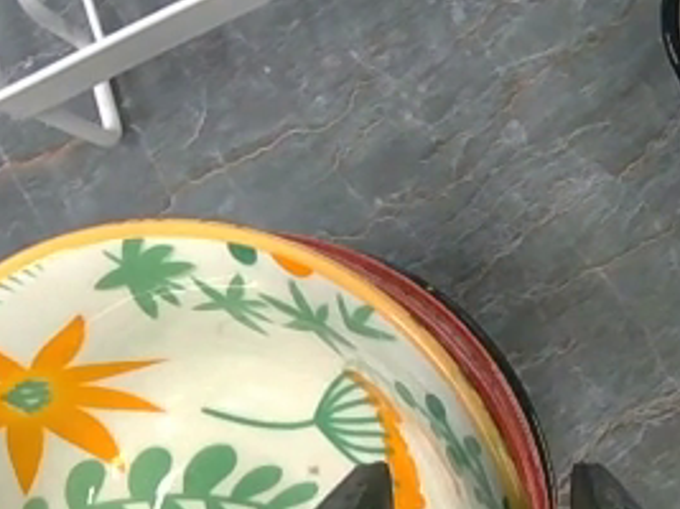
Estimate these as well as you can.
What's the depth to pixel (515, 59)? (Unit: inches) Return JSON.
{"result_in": 10.4}
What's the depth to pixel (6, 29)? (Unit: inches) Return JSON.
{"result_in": 12.7}
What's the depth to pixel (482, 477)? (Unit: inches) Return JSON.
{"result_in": 5.6}
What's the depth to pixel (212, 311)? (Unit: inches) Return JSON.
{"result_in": 6.8}
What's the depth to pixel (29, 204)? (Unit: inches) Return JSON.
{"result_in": 12.3}
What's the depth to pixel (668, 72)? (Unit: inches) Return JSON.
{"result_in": 9.8}
